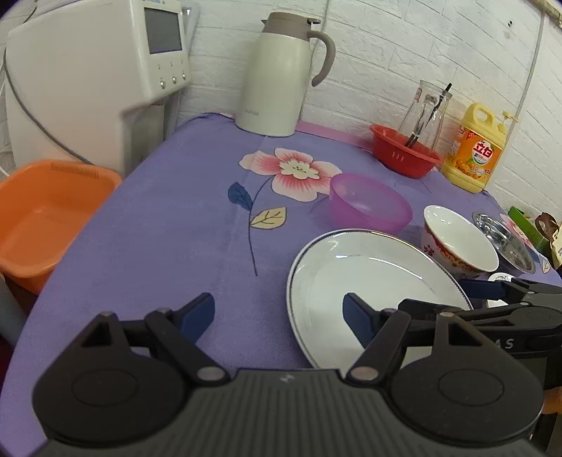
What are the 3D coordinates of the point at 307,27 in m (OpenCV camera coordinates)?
(0.034, -0.384, 0.376)

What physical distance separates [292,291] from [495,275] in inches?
10.16

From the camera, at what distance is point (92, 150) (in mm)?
380

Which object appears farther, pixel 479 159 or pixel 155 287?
pixel 479 159

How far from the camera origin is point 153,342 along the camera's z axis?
0.08 metres

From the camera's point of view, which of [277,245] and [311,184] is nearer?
[277,245]

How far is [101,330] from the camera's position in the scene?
0.07m

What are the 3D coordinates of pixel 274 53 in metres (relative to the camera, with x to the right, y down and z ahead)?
(-0.028, -0.324, 0.393)

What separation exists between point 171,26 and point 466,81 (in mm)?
732

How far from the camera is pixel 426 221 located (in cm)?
24.8

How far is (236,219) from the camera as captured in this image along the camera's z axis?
258 millimetres

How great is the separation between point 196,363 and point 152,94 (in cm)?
43.5

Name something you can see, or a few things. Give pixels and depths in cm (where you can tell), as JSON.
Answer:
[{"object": "glass carafe", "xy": [424, 109]}, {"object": "grey-rimmed white plate", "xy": [368, 292], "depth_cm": 20.4}]

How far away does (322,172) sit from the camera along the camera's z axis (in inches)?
15.59

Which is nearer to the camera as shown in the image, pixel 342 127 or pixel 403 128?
pixel 403 128

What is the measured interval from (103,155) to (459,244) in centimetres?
60.5

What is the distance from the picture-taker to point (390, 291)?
210mm

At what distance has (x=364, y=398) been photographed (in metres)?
0.05
